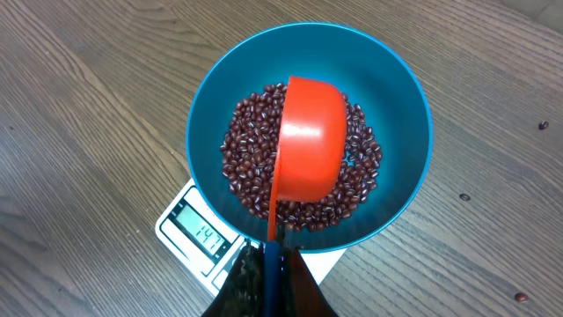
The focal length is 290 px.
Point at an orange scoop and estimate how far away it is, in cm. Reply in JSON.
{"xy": [313, 115], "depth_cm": 12.3}
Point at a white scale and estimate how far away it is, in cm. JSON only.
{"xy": [200, 239], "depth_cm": 27.0}
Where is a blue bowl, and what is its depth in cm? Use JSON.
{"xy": [325, 52], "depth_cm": 23.6}
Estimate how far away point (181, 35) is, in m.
0.357
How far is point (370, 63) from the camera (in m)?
0.222
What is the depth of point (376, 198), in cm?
22.2
